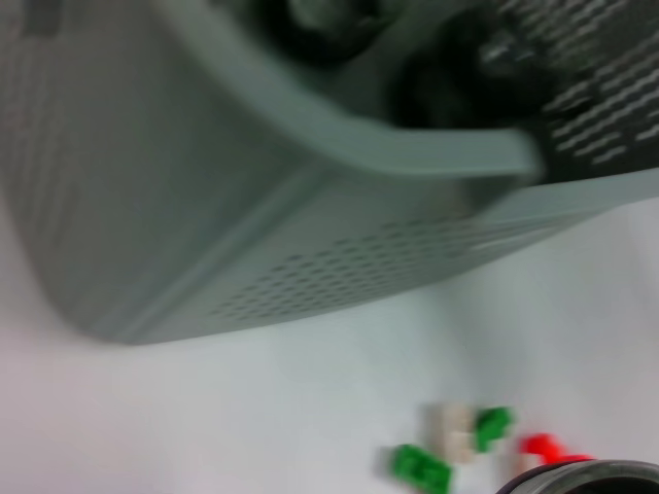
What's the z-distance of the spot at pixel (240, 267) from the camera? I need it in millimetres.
Its depth is about 172 mm.
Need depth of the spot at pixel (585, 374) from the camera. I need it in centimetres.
It's 42.1 cm away.
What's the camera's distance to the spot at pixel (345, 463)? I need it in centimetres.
Estimated at 30.7 cm.
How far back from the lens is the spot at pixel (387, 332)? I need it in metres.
It's 0.347 m away.
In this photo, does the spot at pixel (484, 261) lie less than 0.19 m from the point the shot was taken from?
no
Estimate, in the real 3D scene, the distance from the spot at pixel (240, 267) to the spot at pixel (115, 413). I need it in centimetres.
I get 12.5 cm.
